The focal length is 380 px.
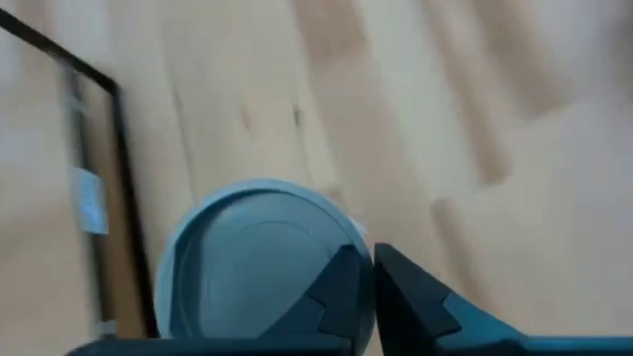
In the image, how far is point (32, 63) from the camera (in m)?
0.222

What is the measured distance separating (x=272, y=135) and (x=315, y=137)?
26mm

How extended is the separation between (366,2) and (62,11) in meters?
0.223

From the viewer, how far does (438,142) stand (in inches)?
7.65

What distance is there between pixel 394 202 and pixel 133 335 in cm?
15.5

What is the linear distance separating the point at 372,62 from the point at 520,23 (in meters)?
0.078

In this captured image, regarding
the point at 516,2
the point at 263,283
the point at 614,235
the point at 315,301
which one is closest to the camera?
the point at 315,301

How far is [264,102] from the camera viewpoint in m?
0.227

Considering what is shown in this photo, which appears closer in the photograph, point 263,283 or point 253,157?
point 263,283

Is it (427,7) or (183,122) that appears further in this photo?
(183,122)

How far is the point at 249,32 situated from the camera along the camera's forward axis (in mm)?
240

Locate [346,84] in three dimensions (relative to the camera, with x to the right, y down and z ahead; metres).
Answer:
(0.017, -0.052, 0.215)

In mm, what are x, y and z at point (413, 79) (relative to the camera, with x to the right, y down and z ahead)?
(52, -52, 205)

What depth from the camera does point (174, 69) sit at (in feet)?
0.819

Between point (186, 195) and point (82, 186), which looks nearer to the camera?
point (82, 186)

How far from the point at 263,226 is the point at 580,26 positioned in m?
0.186

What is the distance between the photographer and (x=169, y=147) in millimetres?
239

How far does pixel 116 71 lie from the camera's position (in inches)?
10.32

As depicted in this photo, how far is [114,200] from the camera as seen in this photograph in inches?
9.06

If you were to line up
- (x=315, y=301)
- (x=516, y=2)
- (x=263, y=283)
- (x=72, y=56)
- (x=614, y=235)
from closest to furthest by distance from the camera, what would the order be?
(x=315, y=301) < (x=263, y=283) < (x=614, y=235) < (x=516, y=2) < (x=72, y=56)

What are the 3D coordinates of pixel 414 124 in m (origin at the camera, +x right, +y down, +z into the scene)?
(0.051, -0.028, 0.200)

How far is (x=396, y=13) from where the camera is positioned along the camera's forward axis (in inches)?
8.48

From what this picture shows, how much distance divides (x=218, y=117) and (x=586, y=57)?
198mm
